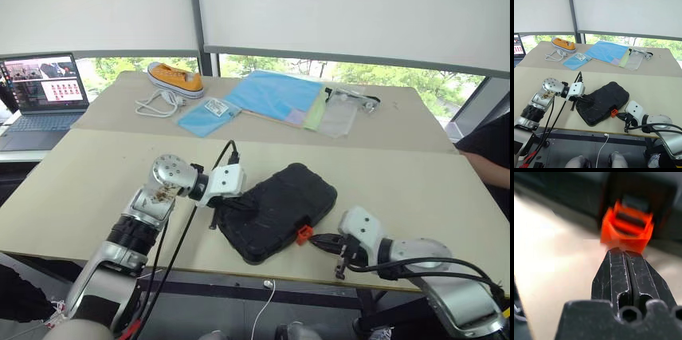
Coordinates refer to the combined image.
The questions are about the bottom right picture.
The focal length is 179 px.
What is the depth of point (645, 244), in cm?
9.5
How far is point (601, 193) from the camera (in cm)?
10.0
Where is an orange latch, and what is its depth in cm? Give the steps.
Location: (627, 227)
Edge pixels: (602, 220), (650, 238)
Apparent span = √((650 − 602)² + (238 − 220)²) = 51 px
Real span ≈ 2.7 cm
Depth = focal length × real span ÷ apparent span = 179 × 2.7 ÷ 51 = 9.5 cm
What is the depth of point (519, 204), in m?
0.150
